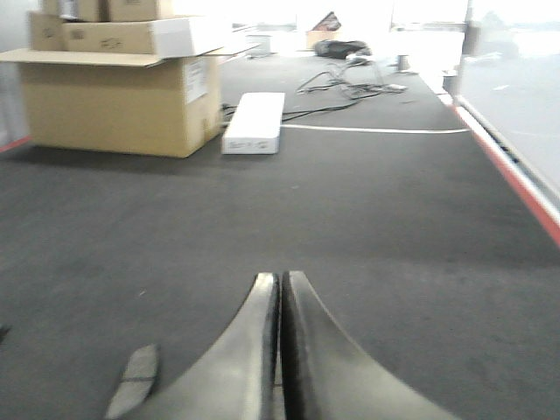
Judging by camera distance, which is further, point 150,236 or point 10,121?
point 10,121

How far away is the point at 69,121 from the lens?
44.23 inches

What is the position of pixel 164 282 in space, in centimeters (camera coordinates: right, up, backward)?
(-16.4, -12.2, -61.3)

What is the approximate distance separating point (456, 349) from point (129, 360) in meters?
0.367

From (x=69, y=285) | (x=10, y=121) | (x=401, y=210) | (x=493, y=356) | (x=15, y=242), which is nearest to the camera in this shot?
(x=493, y=356)

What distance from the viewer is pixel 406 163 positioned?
1.056m

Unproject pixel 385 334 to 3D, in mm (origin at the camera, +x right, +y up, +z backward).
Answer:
(125, -165, -514)

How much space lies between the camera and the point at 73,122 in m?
1.123

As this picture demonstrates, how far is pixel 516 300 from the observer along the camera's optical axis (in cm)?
56.9

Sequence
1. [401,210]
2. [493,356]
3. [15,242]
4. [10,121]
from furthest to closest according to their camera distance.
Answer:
[10,121]
[401,210]
[15,242]
[493,356]

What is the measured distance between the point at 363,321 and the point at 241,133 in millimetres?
706

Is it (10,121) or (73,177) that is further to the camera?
(10,121)

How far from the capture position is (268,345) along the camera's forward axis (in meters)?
0.086

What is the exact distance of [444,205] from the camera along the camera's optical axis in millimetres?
835

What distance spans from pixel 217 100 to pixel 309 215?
594 millimetres

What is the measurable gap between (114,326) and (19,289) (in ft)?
0.576

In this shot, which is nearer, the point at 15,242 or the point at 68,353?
the point at 68,353

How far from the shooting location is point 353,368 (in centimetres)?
7.6

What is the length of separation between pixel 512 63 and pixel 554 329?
0.851m

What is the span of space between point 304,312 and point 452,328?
1.606ft

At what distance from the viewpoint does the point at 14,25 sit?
4.055 ft

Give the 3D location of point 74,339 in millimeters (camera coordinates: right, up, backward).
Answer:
(-240, -169, -510)

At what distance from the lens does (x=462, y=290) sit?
0.590m
